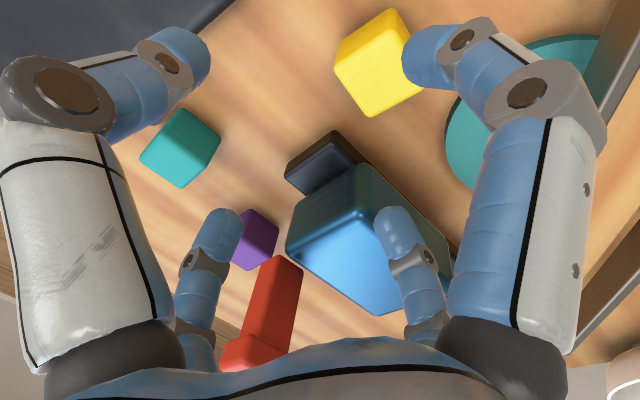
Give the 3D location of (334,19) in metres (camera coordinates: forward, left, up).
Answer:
(0.195, -0.008, 0.096)

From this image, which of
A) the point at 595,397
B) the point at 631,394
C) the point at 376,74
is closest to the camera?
the point at 376,74

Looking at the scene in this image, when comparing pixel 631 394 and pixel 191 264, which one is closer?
pixel 191 264

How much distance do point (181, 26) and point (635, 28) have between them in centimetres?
20.1

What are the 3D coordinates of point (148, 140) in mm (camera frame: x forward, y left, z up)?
(272, 127, 44)

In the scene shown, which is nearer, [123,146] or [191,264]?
[191,264]

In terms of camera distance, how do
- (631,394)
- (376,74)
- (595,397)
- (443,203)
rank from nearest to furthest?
1. (376,74)
2. (443,203)
3. (631,394)
4. (595,397)

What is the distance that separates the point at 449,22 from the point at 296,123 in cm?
10.7

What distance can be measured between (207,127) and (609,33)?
0.729ft

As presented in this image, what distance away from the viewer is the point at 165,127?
22.8 centimetres

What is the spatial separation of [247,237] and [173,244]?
11.6cm

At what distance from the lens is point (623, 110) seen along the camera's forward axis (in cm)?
17.9

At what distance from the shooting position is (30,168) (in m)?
0.049

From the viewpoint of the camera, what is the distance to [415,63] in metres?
0.095

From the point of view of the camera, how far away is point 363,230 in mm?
207

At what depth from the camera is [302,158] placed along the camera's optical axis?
0.813 feet

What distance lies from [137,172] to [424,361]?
0.309m

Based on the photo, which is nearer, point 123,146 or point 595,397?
point 123,146

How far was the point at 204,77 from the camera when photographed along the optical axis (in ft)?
0.323

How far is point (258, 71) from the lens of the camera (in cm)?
22.2

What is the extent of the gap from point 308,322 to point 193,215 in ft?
0.654

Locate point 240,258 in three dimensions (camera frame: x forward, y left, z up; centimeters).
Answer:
(30.1, 6.5, -4.8)

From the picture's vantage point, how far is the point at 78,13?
196 millimetres
